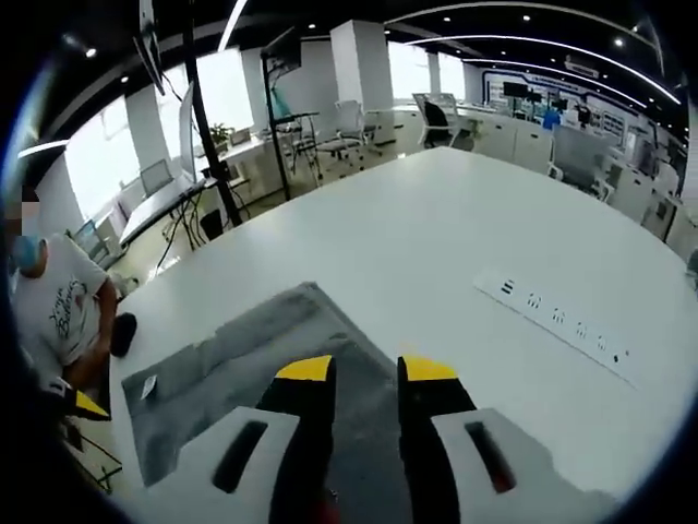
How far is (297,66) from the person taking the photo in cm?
109.0

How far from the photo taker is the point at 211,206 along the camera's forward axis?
186.9 cm

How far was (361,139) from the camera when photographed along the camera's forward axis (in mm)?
2774

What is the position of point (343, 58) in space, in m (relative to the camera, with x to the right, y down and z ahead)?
(-0.319, -3.595, 3.081)

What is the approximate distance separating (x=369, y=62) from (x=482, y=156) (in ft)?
12.759

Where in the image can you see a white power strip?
[556,318]

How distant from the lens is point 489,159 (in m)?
0.666

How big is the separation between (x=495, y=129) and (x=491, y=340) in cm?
250.8

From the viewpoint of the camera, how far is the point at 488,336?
0.211 meters

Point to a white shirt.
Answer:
[55, 306]

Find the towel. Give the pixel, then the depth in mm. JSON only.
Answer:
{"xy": [251, 355], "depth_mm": 225}

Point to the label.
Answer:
(148, 385)

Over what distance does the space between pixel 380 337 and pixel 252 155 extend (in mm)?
1959

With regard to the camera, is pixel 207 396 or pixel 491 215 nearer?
pixel 207 396

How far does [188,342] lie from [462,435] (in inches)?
13.31

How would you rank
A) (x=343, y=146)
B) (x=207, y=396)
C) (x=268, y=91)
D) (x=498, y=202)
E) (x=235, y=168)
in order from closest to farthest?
1. (x=207, y=396)
2. (x=498, y=202)
3. (x=268, y=91)
4. (x=343, y=146)
5. (x=235, y=168)

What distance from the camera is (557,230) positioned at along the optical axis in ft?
1.083

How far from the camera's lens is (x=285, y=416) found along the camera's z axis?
50 mm

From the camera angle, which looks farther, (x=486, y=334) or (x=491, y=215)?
(x=491, y=215)

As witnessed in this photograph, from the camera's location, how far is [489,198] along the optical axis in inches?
17.62

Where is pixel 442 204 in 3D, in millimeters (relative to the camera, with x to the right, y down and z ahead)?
(165, -102, 440)
